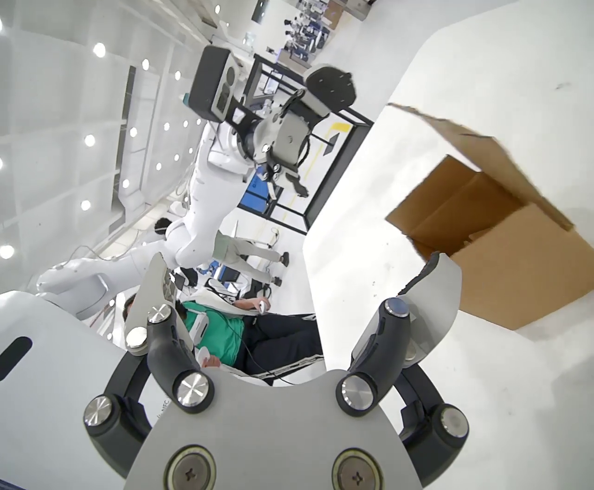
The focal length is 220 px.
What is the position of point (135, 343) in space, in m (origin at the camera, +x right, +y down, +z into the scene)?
(-0.052, 0.038, 0.084)

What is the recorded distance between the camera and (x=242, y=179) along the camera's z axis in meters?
0.428

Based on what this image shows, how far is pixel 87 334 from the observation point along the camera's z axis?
1.208 ft

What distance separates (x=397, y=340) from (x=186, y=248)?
530 mm

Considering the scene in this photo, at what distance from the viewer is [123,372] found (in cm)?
8.3

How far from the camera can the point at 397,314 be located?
7.5cm

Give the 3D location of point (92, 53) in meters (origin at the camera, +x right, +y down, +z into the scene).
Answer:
(-2.814, -2.986, 3.229)

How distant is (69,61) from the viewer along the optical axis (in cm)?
298.2

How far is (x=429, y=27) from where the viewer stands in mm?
1490

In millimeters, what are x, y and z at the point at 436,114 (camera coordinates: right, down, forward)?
(258, -206, 327)

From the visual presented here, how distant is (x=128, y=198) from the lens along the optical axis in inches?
214.85

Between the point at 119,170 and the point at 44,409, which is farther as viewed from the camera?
the point at 119,170

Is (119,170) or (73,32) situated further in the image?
(119,170)

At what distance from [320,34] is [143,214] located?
5662 millimetres

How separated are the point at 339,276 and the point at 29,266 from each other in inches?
216.13

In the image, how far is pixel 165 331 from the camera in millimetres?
82

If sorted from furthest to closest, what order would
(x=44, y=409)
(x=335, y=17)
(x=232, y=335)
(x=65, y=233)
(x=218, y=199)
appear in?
1. (x=65, y=233)
2. (x=335, y=17)
3. (x=232, y=335)
4. (x=218, y=199)
5. (x=44, y=409)

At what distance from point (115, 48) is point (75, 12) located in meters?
0.829

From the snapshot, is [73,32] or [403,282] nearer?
[403,282]

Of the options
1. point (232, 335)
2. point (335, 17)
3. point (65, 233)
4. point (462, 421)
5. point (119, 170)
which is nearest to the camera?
point (462, 421)

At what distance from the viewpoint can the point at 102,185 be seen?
4.598 meters

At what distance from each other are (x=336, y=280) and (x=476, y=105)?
364 mm

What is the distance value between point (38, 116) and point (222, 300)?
13.442 ft
